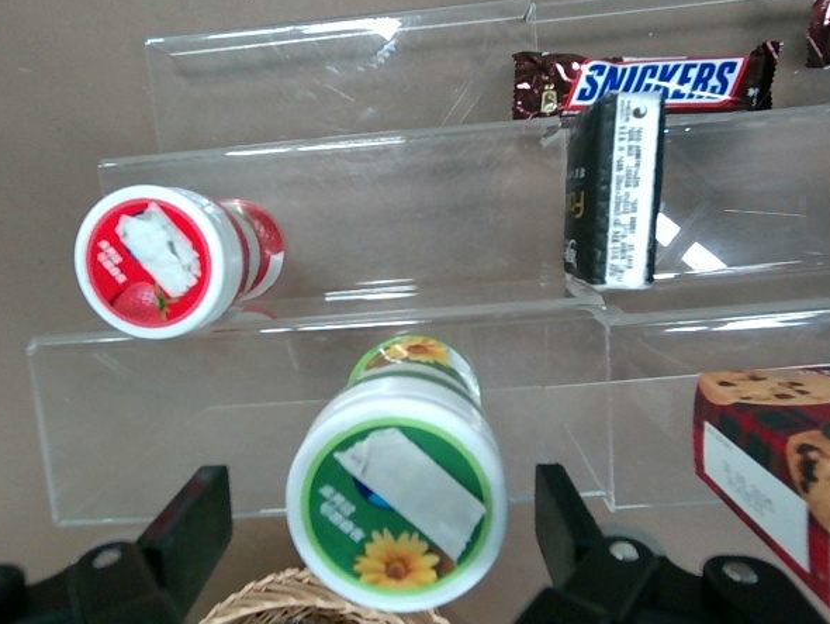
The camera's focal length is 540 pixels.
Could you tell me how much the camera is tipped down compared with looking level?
81°

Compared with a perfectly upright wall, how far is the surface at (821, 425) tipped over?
3°

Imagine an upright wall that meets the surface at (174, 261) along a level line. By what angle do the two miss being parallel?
87°

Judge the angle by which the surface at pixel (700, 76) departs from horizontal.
1°

